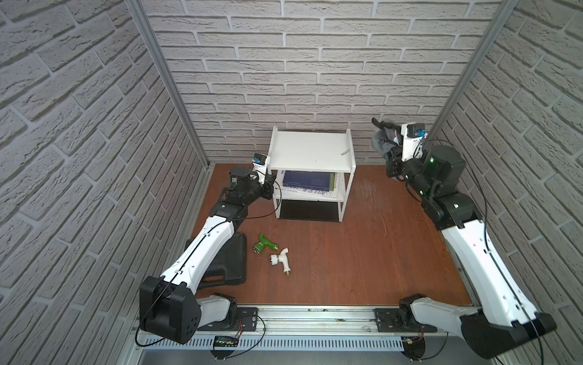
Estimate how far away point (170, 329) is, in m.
0.408
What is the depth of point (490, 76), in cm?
78.2
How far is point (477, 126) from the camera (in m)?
0.837
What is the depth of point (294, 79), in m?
0.908
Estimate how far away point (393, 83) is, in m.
0.917
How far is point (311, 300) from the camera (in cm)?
79.7
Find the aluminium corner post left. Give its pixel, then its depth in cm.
(138, 8), 70.6 cm
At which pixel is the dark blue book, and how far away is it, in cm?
(317, 180), 88.6 cm
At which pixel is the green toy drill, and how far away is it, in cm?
(258, 247), 88.6 cm
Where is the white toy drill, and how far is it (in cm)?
(281, 257), 87.2 cm
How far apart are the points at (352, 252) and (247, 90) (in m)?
0.814
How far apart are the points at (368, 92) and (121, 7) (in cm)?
89.8
